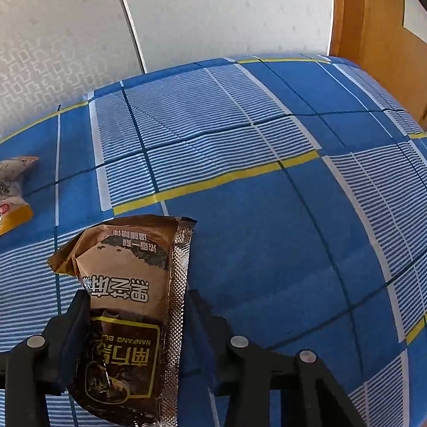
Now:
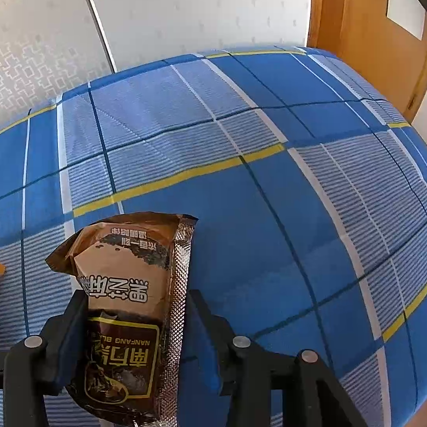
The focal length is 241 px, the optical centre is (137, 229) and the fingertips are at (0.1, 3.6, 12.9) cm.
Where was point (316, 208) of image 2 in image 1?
[349, 215]
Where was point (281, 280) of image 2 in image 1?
[320, 283]
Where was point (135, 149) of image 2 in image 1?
[176, 149]
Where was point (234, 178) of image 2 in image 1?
[274, 182]
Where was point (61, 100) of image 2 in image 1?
[93, 97]
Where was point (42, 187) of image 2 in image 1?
[76, 183]
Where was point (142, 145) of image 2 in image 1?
[183, 146]
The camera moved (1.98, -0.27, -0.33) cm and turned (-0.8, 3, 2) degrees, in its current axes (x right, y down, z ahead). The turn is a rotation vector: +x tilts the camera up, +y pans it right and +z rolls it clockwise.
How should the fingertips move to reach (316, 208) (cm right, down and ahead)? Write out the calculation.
Match in image 1: (349, 215)
Lens distortion: too large to triangulate
Depth by eye: about 12.7 cm
Right of the camera: about 11.9 cm
Down from the camera: about -1.4 cm
From the fingertips = (right, down, depth) - fingertips = (11.9, -1.4, 12.7) - (0.1, 3.6, 12.9) = (11.8, -5.0, -0.2) cm
Between the fingers? no
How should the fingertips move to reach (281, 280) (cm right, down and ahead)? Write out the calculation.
Match in image 1: (320, 283)
Lens distortion: too large to triangulate
Depth by eye: about 11.6 cm
Right of the camera: about 8.1 cm
Down from the camera: about 2.8 cm
From the fingertips = (right, down, depth) - fingertips = (8.1, 2.8, 11.6) - (0.1, 3.6, 12.9) = (8.0, -0.8, -1.3) cm
Between the fingers? no
